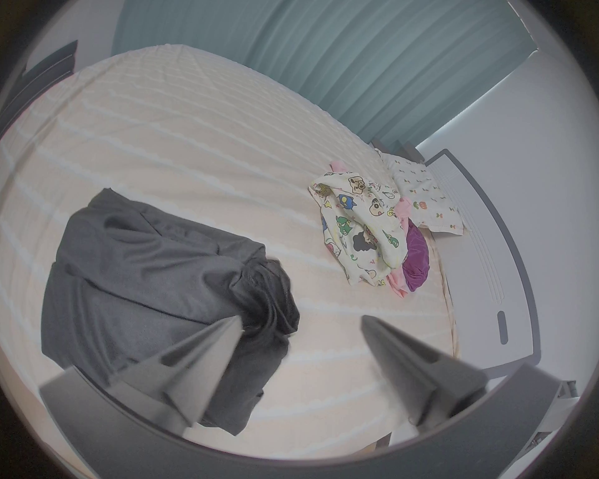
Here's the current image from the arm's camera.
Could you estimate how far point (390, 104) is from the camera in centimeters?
approximately 100.2 centimeters

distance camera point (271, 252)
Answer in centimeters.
approximately 24.5 centimeters

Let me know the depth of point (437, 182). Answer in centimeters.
approximately 91.7 centimeters

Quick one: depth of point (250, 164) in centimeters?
approximately 30.0 centimeters

